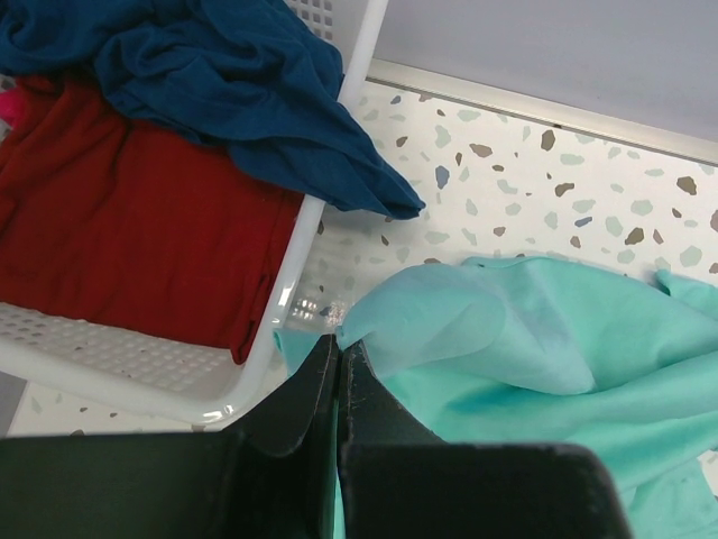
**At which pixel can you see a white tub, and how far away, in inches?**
(294, 271), 11 inches

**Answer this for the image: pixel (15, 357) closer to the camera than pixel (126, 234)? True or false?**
True.

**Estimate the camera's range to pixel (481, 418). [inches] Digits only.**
14

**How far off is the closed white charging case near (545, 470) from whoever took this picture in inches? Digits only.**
Not in view.

